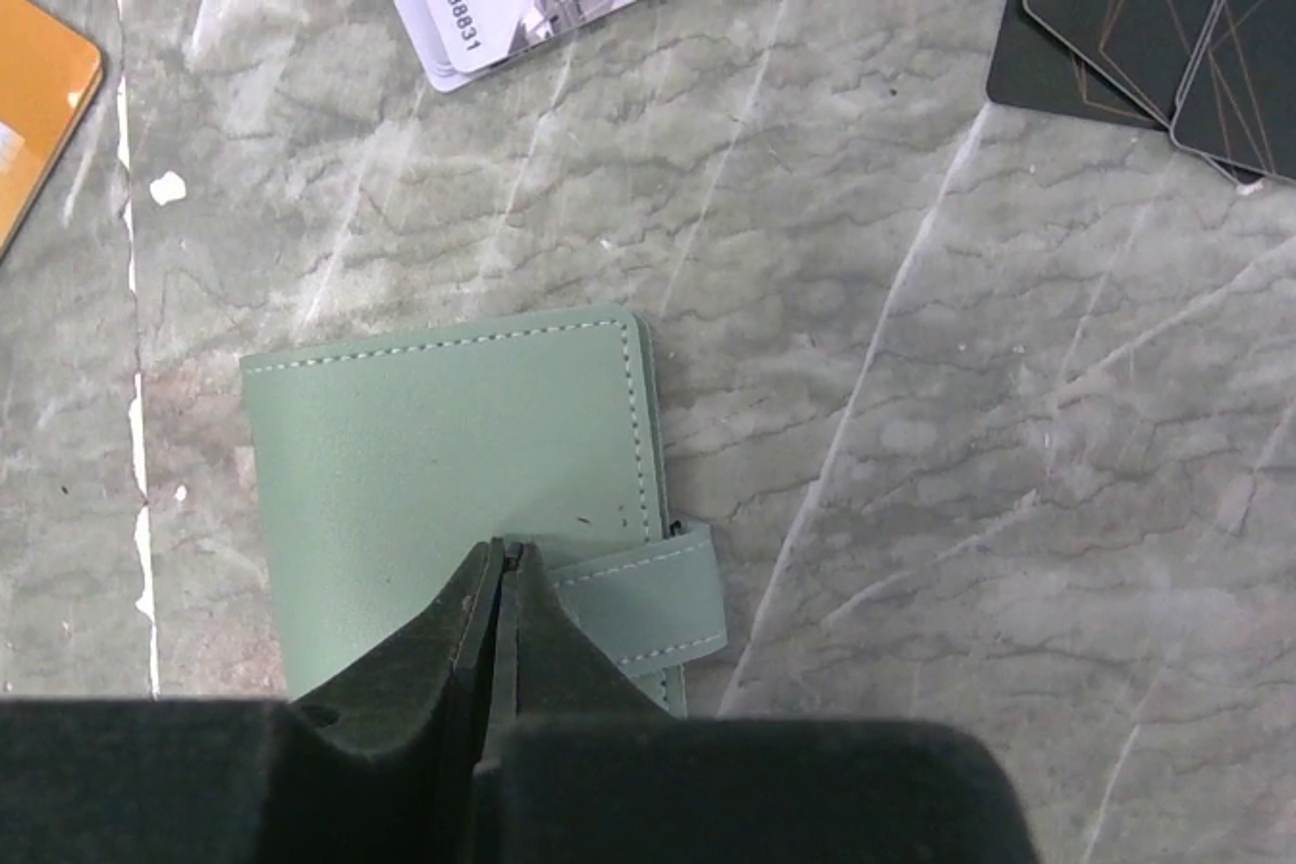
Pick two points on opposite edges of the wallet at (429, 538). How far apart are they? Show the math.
True size ≈ 7.5 cm
Endpoints: (268, 562), (665, 505)
Size in the image = √((665 - 268)² + (562 - 505)²) = 401 px
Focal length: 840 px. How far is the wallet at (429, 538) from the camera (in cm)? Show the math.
Distance = focal length · true size / size in the image = 840 · 7.5 / 401 = 15.7 cm
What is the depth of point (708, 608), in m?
0.154
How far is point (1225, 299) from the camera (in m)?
0.151
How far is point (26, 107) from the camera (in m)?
0.157
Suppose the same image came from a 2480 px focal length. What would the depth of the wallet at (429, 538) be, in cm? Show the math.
Distance = focal length · true size / size in the image = 2480 · 7.5 / 401 = 46.4 cm
